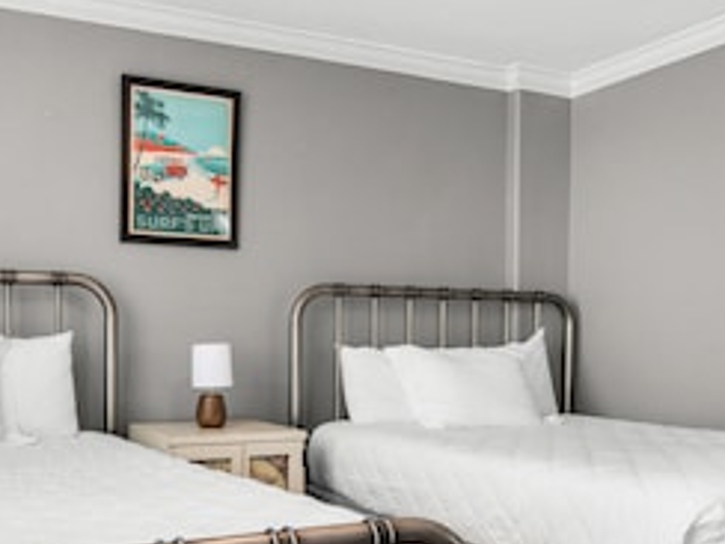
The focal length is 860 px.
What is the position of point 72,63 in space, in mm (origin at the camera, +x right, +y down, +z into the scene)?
(-1166, -816, 3429)

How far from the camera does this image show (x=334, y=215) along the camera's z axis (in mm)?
4046

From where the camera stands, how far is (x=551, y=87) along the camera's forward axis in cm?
465

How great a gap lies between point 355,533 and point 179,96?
270cm

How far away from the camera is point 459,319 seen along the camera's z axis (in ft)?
14.2

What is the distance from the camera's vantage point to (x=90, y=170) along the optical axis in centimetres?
343

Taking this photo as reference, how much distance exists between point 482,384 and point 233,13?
185 cm

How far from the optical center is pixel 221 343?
11.6 ft

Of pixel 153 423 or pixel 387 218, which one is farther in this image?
pixel 387 218

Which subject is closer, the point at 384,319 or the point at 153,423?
the point at 153,423

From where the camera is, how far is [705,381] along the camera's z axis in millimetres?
3931

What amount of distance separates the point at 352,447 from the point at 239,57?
5.77 ft

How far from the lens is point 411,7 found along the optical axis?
3708 mm

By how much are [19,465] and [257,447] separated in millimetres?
1044

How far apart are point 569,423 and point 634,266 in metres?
0.97

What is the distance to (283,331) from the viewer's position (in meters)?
3.85

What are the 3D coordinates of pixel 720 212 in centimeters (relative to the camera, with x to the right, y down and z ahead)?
(149, -23, 394)

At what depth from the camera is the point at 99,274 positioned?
3.40 meters

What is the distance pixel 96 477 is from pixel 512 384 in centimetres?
211

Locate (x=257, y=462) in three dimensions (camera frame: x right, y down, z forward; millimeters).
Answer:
(-400, 709, 3117)
